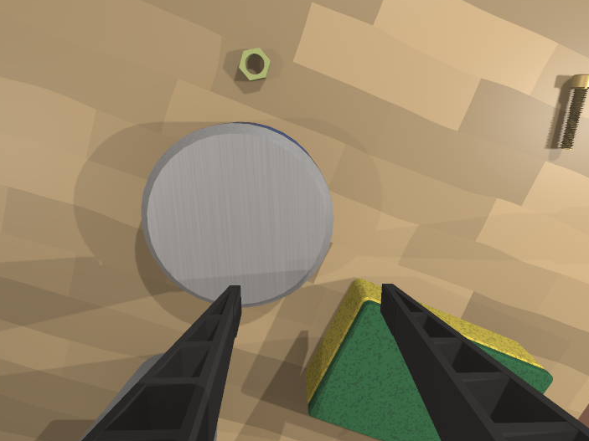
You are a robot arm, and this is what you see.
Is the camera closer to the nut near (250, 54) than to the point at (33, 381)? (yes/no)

Yes

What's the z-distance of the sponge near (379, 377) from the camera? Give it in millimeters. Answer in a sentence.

I'd estimate 188 mm.

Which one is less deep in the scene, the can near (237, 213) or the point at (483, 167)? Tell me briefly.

The can near (237, 213).

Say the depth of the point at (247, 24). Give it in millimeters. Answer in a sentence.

It's roughly 171 mm from the lens.

